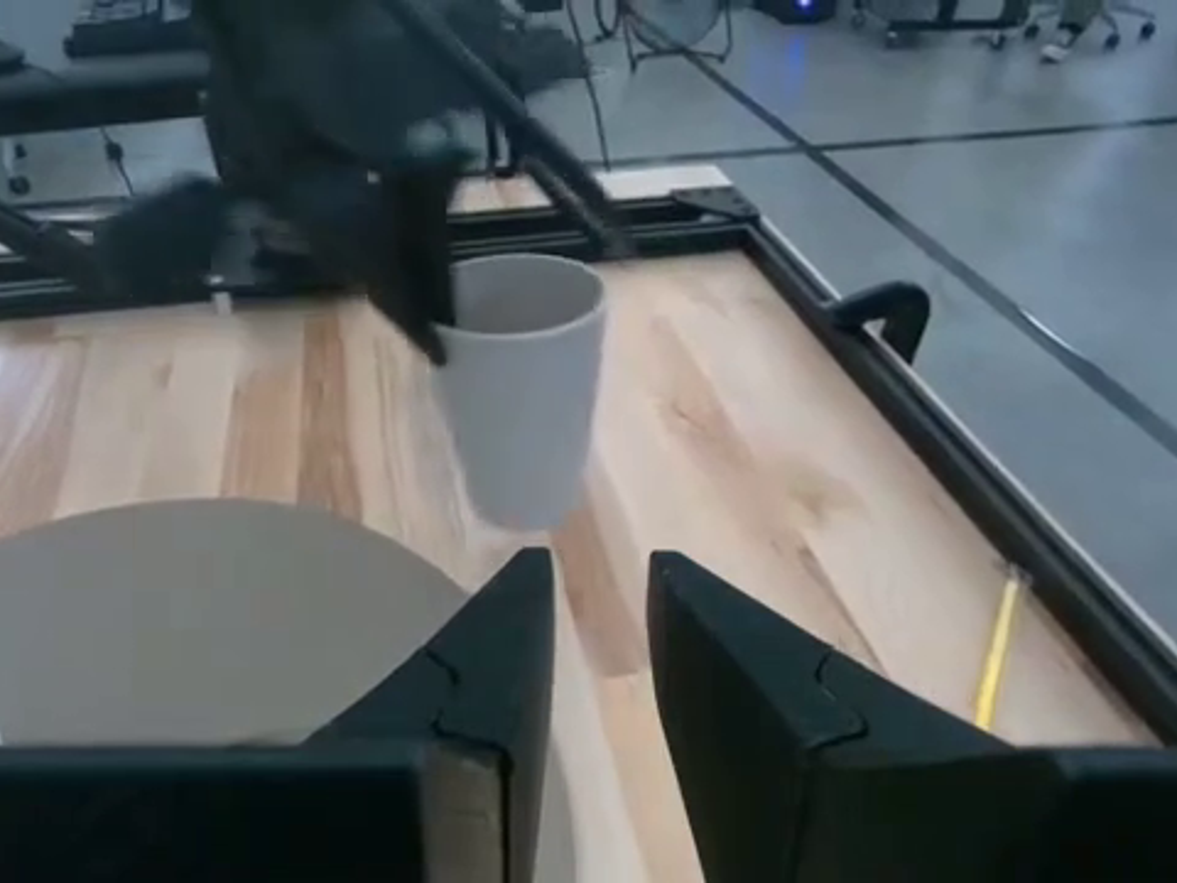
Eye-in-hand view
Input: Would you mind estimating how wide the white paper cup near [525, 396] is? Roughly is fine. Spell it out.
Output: seven centimetres
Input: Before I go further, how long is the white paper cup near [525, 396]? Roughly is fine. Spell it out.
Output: thirteen centimetres
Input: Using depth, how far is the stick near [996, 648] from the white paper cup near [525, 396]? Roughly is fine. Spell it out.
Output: twenty-four centimetres
